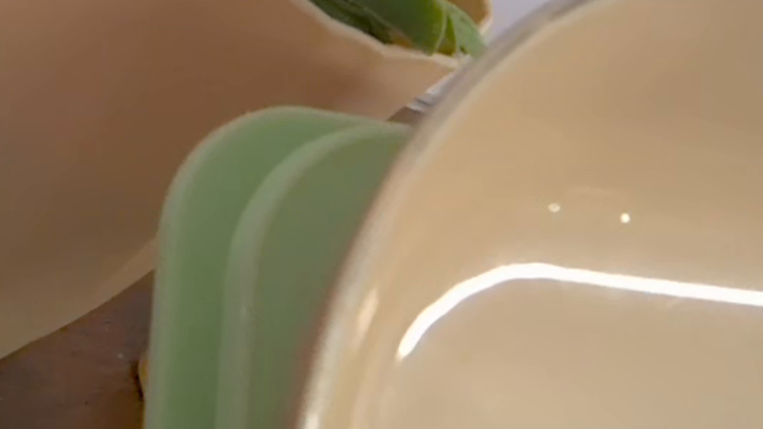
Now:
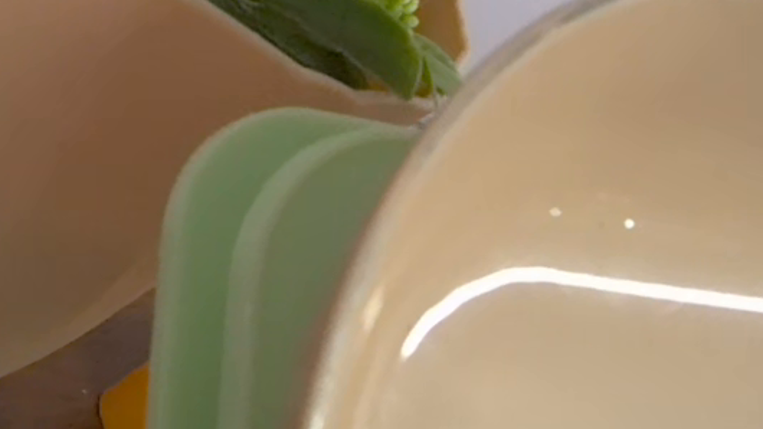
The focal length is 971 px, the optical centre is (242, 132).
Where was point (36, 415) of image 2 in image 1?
[75, 377]
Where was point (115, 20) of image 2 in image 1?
out of view
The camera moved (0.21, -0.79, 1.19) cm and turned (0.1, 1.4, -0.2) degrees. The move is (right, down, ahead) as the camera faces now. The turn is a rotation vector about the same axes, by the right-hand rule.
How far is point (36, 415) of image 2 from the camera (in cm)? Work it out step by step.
In image 1: (75, 377)
Lens distortion: small, but non-square pixels can throw off triangulation
Depth by eye ≈ 32.3 cm
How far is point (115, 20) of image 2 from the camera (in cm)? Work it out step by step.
In image 1: out of view, so can't triangulate
Depth by eye ≈ 15.0 cm
